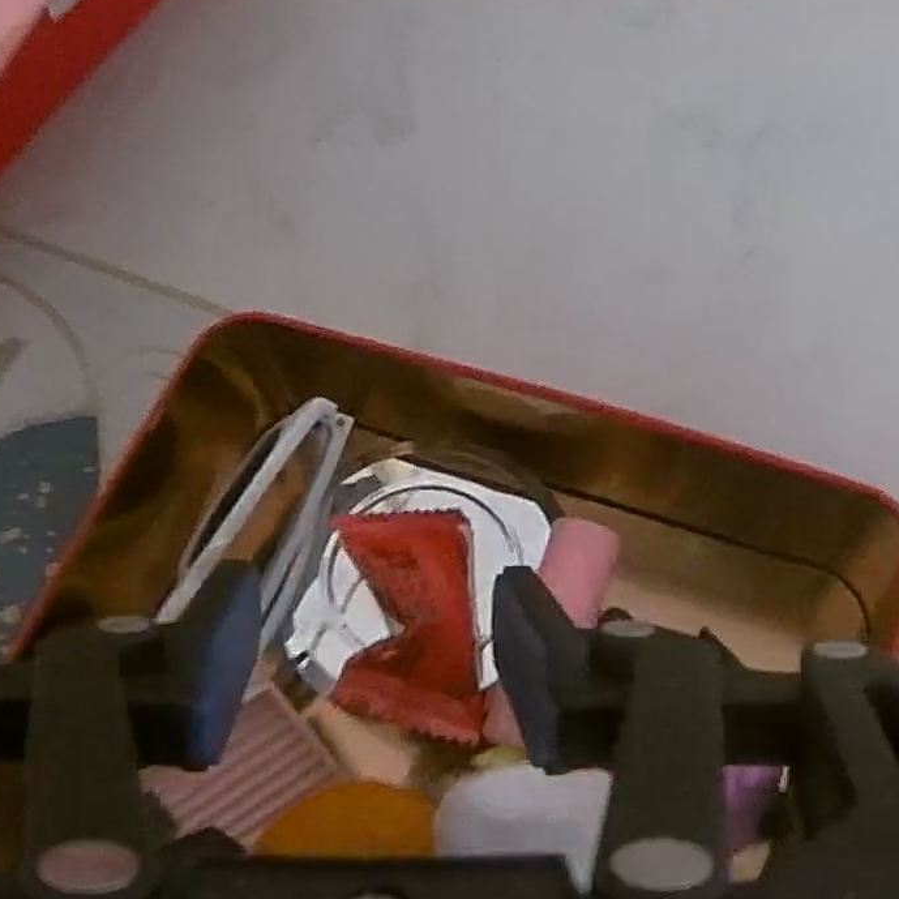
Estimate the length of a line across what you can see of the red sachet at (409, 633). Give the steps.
True size: about 5.0 cm
Endpoints: (409, 513), (409, 730)
Apparent size = 730 - 513 = 217 px
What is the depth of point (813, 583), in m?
0.234
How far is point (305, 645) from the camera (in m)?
0.226
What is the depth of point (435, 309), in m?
0.320
